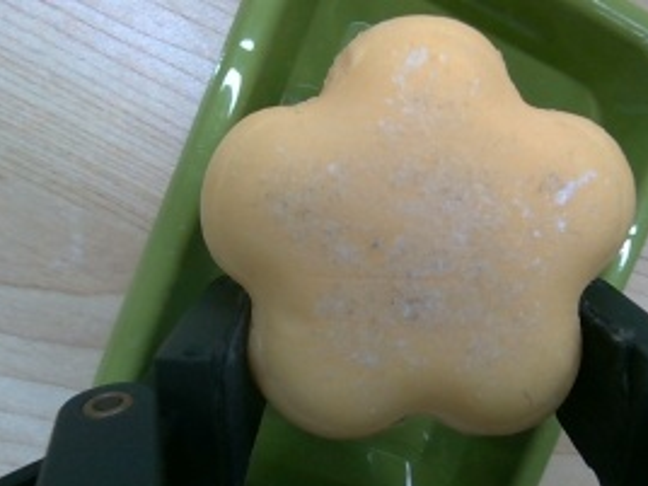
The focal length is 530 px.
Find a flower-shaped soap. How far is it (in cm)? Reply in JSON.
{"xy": [419, 201], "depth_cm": 7.0}
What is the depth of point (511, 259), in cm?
7.2
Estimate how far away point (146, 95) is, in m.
0.123
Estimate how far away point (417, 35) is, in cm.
6.9
